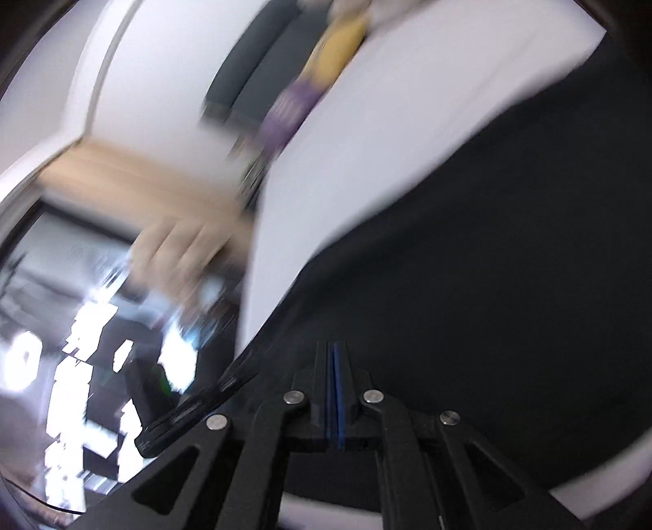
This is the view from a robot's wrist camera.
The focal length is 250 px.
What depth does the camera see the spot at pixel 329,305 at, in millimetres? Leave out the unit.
238
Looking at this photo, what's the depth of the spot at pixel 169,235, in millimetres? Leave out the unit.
1365
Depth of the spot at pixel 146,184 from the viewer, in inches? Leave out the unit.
62.5
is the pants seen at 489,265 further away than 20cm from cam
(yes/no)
No
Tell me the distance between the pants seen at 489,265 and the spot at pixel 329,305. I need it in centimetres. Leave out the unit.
15.0
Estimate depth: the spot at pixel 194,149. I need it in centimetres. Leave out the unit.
189.6
